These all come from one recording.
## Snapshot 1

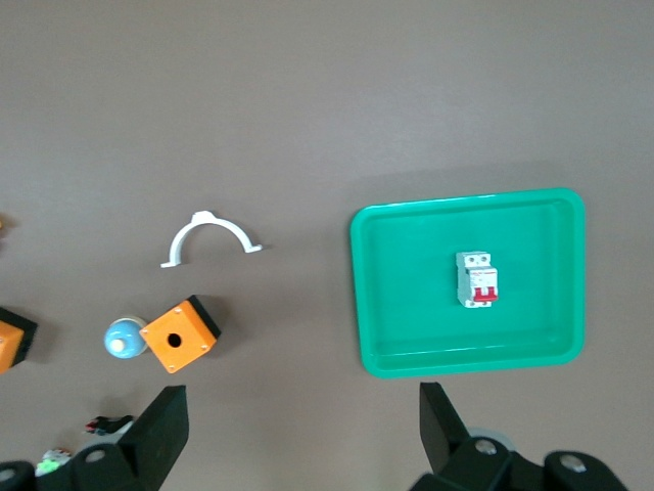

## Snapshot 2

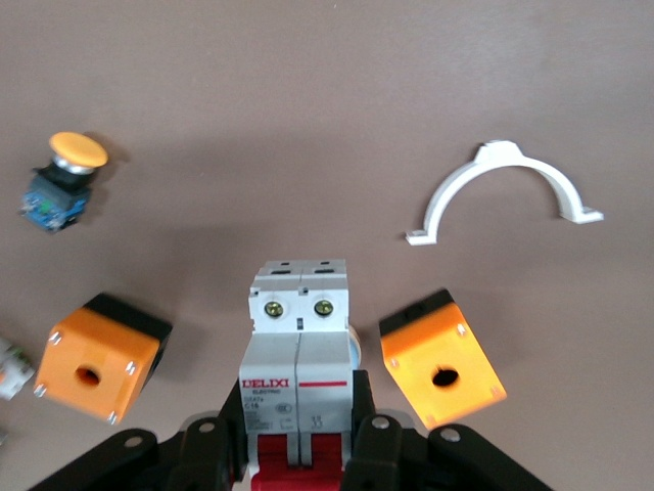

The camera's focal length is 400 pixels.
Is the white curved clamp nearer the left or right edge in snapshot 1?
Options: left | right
left
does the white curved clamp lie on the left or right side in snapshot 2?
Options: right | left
right
